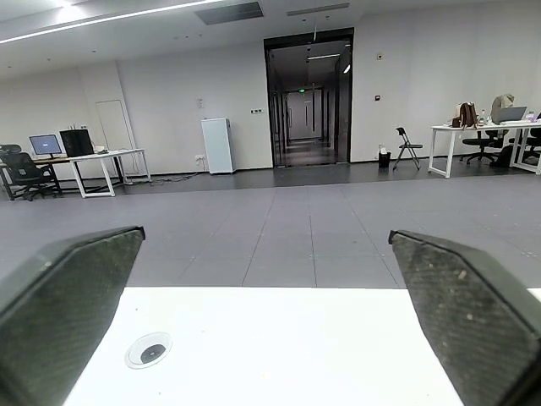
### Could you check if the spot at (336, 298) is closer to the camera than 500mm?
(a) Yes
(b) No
(a) Yes

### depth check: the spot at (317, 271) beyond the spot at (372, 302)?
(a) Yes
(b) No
(a) Yes

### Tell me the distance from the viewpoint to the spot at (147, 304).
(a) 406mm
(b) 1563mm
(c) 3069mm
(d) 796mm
(a) 406mm

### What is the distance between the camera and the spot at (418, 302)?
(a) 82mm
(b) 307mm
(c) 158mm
(a) 82mm

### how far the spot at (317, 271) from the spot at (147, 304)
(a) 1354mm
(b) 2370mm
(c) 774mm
(a) 1354mm

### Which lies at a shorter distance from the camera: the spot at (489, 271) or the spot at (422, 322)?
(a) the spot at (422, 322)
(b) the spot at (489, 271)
(b) the spot at (489, 271)

